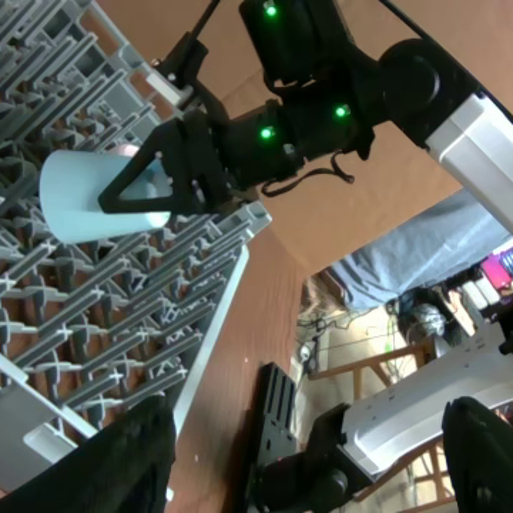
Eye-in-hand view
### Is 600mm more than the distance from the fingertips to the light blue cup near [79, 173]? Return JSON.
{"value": true}

